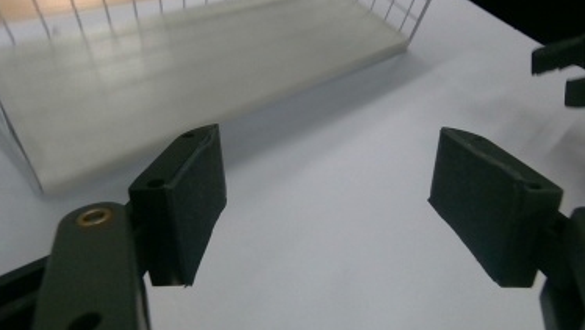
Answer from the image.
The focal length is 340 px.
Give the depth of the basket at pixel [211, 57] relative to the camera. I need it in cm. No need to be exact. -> 32 cm
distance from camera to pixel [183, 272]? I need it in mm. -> 81 mm
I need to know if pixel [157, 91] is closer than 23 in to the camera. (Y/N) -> Y
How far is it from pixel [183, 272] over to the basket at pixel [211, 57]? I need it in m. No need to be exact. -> 0.28 m
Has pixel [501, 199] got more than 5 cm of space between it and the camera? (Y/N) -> Y
